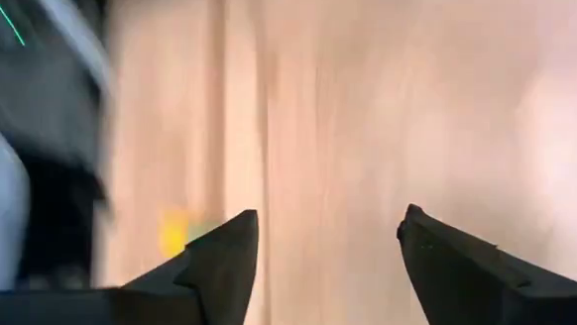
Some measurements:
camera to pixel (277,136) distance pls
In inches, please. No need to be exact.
12 inches
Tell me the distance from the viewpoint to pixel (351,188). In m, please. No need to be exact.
0.25 metres
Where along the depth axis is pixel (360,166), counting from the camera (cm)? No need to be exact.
25 centimetres
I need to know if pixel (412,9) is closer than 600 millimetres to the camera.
yes
